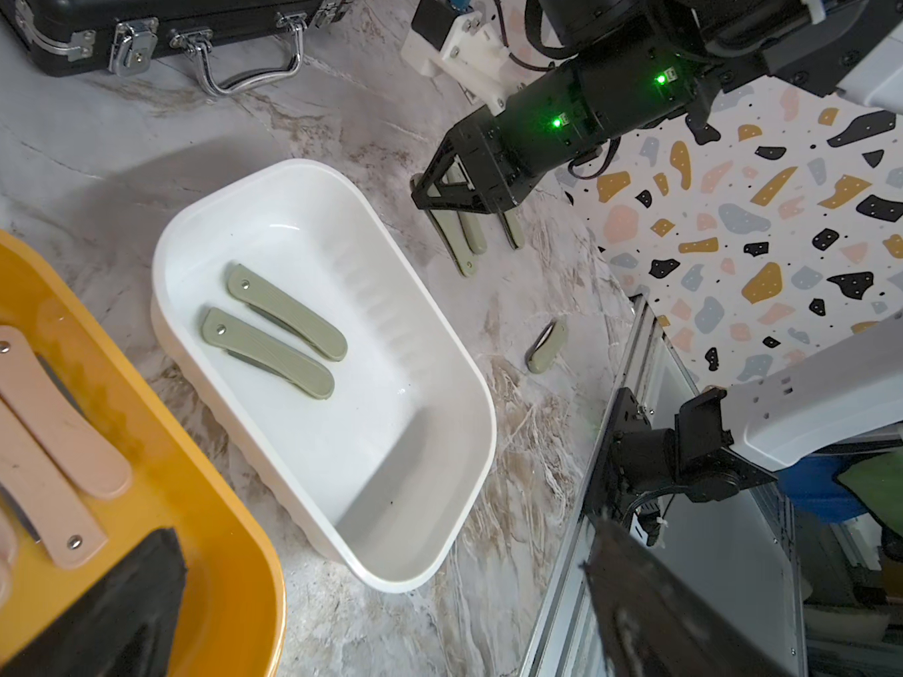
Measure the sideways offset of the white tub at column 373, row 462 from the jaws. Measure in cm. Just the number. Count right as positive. -0.9
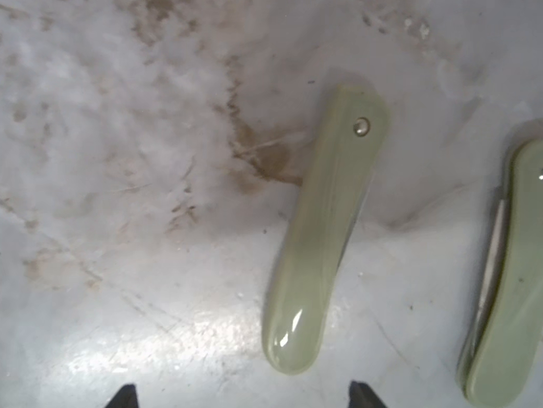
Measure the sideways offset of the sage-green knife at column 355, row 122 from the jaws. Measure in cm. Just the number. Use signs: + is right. +3.5
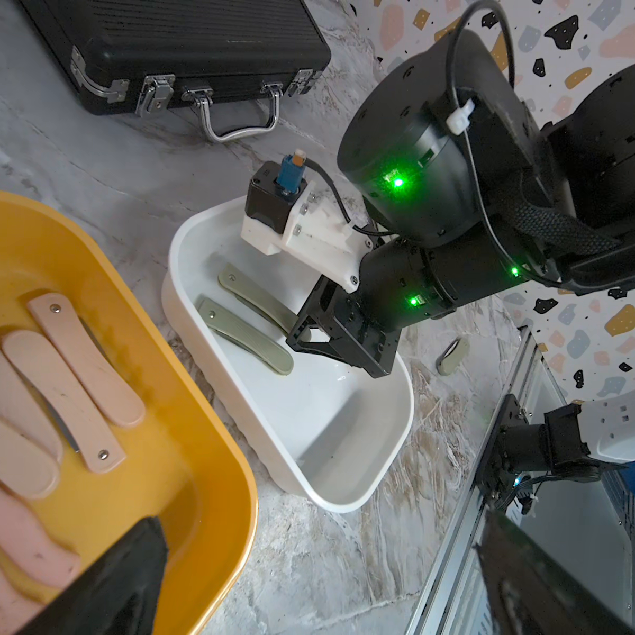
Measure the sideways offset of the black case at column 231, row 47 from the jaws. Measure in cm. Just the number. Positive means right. -8.3
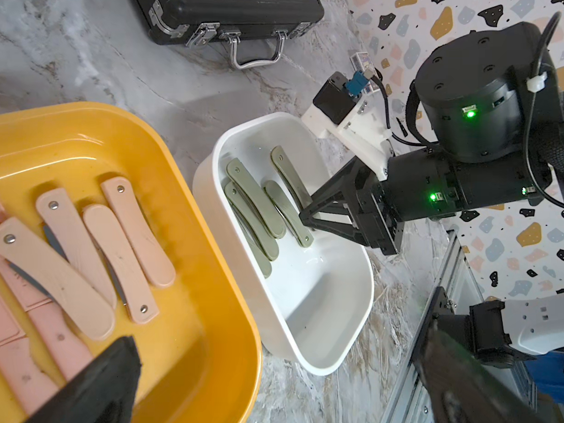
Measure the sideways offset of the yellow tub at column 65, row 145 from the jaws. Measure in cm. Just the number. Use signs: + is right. -16.7
